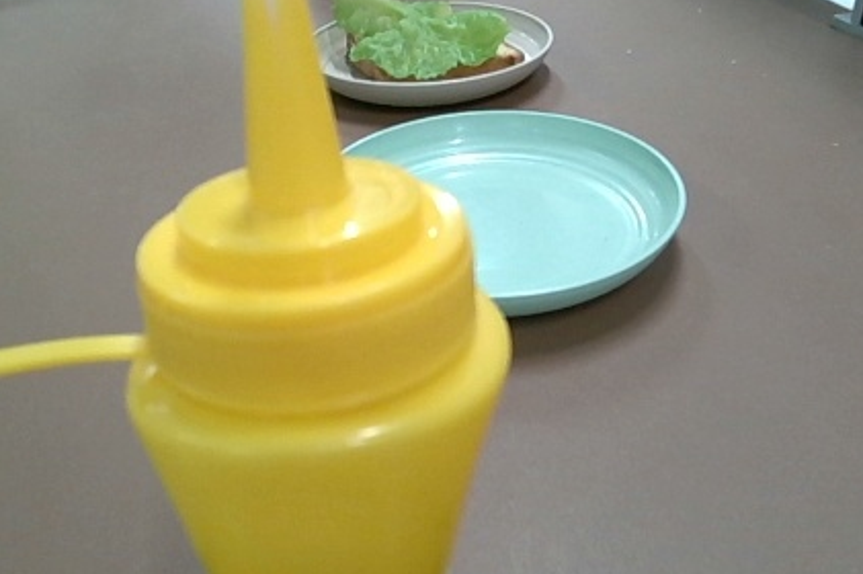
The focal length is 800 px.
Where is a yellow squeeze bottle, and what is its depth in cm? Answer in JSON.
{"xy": [316, 380], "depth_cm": 7.0}
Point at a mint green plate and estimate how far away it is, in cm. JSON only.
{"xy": [572, 201], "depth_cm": 43.9}
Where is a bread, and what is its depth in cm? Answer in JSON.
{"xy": [509, 56], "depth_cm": 60.3}
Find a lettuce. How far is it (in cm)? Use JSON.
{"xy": [421, 42], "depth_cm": 58.5}
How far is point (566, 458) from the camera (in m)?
0.297
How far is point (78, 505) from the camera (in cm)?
29.0
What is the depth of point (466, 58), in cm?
57.6
